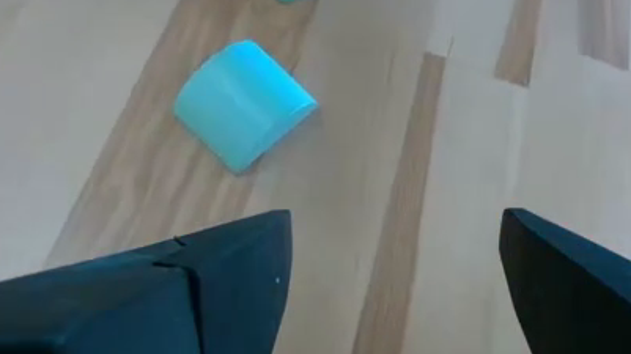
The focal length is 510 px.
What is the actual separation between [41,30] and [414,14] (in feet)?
0.438

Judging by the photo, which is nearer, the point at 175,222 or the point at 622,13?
the point at 175,222

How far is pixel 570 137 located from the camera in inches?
7.60

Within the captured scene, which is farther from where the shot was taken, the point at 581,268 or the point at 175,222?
the point at 175,222

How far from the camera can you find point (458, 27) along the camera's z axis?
0.656 ft

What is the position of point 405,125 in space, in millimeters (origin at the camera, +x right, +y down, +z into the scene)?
(33, -19, 182)

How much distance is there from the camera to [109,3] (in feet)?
0.581

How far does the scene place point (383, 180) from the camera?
0.174 m

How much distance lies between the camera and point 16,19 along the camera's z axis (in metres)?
0.170

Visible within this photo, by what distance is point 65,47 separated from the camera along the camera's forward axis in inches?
6.68

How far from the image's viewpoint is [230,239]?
89 millimetres

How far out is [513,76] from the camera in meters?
0.197

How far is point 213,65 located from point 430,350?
112 mm

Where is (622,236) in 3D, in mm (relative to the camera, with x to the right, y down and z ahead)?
(114, 22, 183)

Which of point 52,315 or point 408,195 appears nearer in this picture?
point 52,315

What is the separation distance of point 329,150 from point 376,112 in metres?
0.023

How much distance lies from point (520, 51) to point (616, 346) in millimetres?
161
